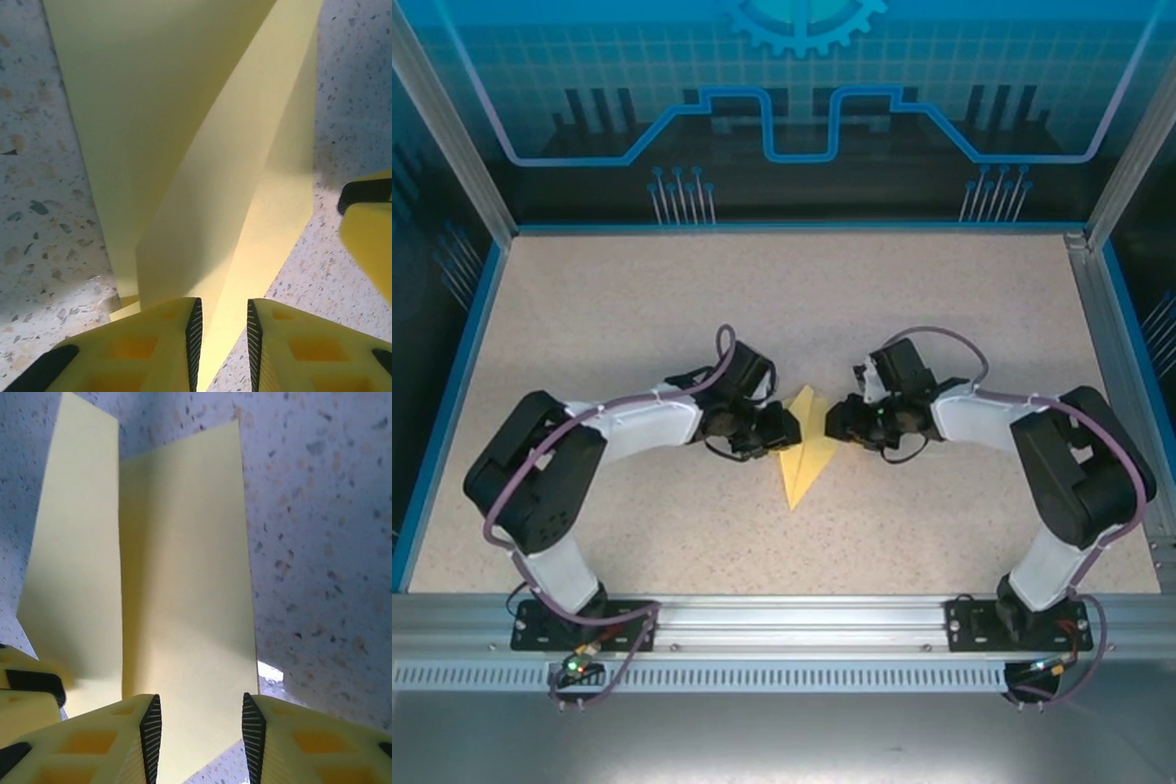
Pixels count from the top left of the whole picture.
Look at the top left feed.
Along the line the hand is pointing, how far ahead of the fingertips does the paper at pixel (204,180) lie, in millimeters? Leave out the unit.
34
